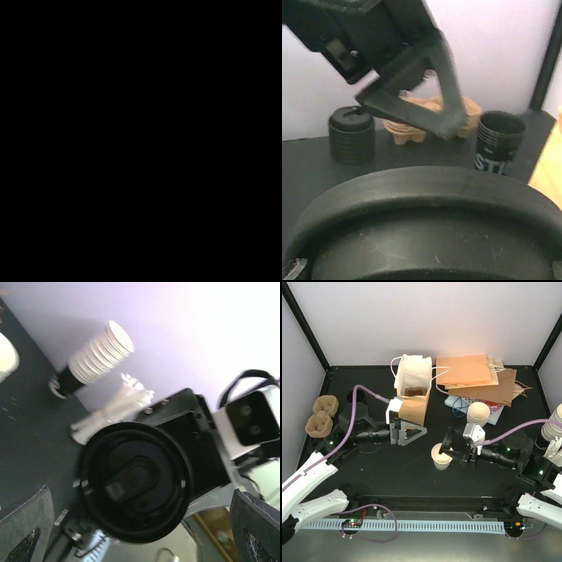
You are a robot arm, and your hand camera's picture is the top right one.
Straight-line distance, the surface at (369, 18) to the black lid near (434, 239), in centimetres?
15.8 cm
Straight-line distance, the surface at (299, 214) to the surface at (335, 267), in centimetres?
50.8 cm
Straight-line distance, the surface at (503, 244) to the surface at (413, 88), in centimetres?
15.2 cm
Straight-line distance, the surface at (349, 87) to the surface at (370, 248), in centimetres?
74.2 cm
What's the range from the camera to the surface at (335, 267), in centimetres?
7.4 cm
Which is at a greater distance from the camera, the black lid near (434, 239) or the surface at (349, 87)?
the surface at (349, 87)
